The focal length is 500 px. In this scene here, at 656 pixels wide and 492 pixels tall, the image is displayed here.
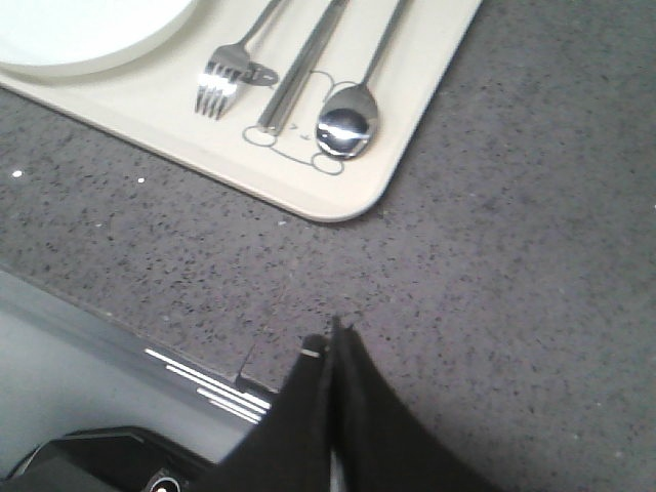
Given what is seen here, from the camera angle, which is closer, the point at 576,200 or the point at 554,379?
the point at 554,379

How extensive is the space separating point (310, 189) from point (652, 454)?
216 mm

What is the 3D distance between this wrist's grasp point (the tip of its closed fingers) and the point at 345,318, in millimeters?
148

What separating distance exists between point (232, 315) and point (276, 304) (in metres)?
0.023

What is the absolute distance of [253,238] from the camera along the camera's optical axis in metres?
0.284

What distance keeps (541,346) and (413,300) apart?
0.068 meters

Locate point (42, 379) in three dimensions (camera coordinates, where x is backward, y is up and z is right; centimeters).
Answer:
(-94.3, -26.9, -52.3)

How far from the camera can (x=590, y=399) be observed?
0.248 meters

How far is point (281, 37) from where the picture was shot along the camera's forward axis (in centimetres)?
34.7

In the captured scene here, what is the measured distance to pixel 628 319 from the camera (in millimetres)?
266

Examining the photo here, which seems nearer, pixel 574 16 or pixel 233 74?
pixel 233 74

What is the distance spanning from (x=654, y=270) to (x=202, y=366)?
24.7 cm

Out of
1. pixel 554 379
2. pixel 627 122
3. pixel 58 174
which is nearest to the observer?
pixel 554 379

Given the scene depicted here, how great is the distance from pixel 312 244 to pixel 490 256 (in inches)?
3.90

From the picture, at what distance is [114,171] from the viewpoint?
0.987 ft

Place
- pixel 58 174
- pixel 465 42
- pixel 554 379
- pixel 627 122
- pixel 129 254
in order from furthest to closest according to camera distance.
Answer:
pixel 465 42 > pixel 627 122 > pixel 58 174 > pixel 129 254 > pixel 554 379

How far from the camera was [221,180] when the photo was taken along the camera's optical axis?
0.290 meters

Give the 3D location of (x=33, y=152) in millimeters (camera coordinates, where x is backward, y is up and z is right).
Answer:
(-305, 49, -175)

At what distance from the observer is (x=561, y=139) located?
315 mm

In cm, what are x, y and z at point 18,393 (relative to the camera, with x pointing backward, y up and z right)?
(-93.5, -29.2, -56.2)

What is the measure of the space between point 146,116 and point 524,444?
0.913 feet

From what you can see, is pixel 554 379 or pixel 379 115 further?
pixel 379 115

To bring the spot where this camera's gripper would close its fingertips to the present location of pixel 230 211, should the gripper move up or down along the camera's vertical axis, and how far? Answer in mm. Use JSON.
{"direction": "up", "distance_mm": 45}

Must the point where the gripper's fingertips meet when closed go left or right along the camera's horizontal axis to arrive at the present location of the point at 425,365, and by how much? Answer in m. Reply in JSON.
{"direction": "right", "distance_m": 0.048}

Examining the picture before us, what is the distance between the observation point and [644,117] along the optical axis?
1.061 ft

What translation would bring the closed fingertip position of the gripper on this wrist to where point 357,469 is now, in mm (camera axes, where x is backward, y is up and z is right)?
(50, 1, 1)

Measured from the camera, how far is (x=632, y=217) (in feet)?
0.957
